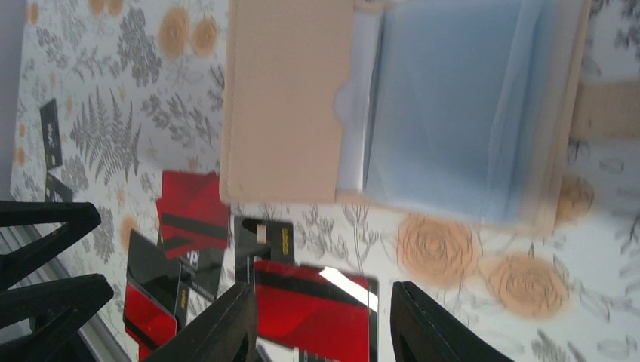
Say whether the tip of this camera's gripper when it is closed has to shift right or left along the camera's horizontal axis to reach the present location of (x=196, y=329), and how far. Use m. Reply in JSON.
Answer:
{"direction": "left", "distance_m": 0.027}

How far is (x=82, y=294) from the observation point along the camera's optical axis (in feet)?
0.484

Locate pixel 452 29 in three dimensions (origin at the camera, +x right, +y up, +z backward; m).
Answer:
(0.061, 0.071, -0.149)

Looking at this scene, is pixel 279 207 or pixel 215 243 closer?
pixel 279 207

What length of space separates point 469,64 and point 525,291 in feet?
0.337

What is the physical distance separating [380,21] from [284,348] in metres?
0.207

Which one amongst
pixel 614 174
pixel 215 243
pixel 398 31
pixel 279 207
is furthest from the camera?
pixel 215 243

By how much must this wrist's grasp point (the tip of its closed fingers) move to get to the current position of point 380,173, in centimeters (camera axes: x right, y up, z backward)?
(2.7, 3.9, -6.4)

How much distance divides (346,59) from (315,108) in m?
0.031

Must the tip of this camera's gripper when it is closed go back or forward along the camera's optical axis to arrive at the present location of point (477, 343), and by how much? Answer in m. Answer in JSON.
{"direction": "back", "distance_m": 0.037}

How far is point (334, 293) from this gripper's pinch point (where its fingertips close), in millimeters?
100

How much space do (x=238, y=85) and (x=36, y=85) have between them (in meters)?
0.458

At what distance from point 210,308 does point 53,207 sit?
0.556 feet

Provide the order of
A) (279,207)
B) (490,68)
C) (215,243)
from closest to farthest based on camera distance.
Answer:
1. (490,68)
2. (279,207)
3. (215,243)

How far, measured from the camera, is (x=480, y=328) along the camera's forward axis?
0.149 m

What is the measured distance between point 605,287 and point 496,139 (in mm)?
70

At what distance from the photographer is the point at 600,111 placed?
123mm

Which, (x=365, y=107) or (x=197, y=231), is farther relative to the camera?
(x=197, y=231)

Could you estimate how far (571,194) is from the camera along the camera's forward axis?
5.06 inches

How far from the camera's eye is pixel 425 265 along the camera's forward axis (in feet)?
0.530

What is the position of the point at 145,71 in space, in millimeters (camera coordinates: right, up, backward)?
(-159, 102, -290)

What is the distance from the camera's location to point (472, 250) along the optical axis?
15.0 cm

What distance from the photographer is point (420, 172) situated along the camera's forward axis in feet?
0.487

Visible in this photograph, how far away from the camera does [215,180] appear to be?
0.243 metres

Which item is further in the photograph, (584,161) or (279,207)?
(279,207)

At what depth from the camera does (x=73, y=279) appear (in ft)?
0.479

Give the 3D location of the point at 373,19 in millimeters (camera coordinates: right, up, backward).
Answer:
(28, 87, -170)
